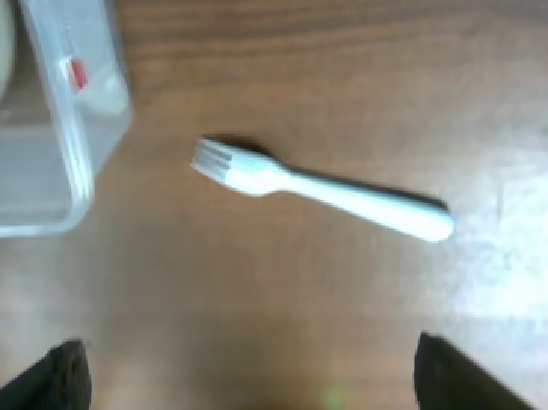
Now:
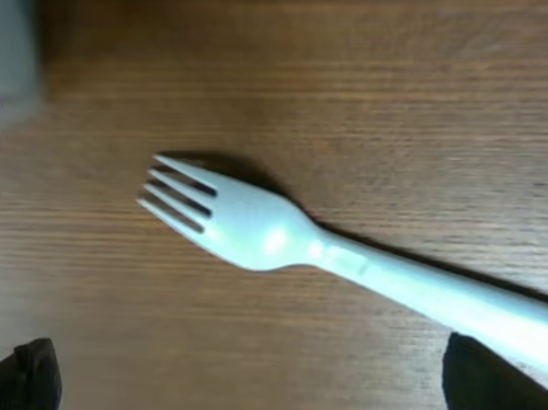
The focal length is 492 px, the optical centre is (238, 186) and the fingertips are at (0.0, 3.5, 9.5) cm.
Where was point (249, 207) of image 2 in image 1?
[250, 162]
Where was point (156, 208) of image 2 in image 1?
[199, 167]
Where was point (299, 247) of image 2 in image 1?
[279, 181]
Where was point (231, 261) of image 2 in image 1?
[242, 192]
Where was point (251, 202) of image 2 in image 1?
[250, 160]
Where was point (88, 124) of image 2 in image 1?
[160, 125]
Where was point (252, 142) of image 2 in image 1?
[250, 126]
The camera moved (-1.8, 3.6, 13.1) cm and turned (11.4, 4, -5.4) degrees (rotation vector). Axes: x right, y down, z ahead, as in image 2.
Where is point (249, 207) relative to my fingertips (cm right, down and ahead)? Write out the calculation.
Match in image 1: (250, 162)
Lens distortion: small
Corrected for the turn = (250, 162) rotated by (-11.4, -4, 5.4) degrees = (213, 260)
Shift in y = 260 − 207 = 53 px
Pixels from centre = 260 − 186 = 74 px
Depth = (focal length × move down − pixels from centre × move ahead) / shift = (492 × 3.6 − 74 × 13.1) / 53 = (1771.2 − 969.4) / 53 = 801.8 / 53 = 15.1 cm
Right of the camera = (x − centre x) × depth / focal length = (249 − 238) × 15.1 / 492 = 0.3 cm
Down from the camera = (y − centre y) × depth / focal length = (207 − 186) × 15.1 / 492 = 0.6 cm
Offset = (right, down, depth) − fingertips = (0.3, 0.6, 15.1) − (0.0, 3.5, 9.5) = (0.3, -2.9, 5.6) cm
Would the fingertips close on that exact spot? no
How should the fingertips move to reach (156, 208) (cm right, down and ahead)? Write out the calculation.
Match in image 1: (199, 167)
Lens distortion: small
Corrected for the turn = (199, 167) rotated by (-11.4, -4, 5.4) degrees = (161, 260)
Shift in y = 260 − 208 = 52 px
Pixels from centre = 260 − 186 = 74 px
Depth = (focal length × move down − pixels from centre × move ahead) / shift = (492 × 3.6 − 74 × 13.1) / 52 = (1771.2 − 969.4) / 52 = 801.8 / 52 = 15.4 cm
Right of the camera = (x − centre x) × depth / focal length = (156 − 238) × 15.4 / 492 = -2.6 cm
Down from the camera = (y − centre y) × depth / focal length = (208 − 186) × 15.4 / 492 = 0.7 cm
Offset = (right, down, depth) − fingertips = (-2.6, 0.7, 15.4) − (0.0, 3.5, 9.5) = (-2.6, -2.8, 5.9) cm
Would the fingertips close on that exact spot? no
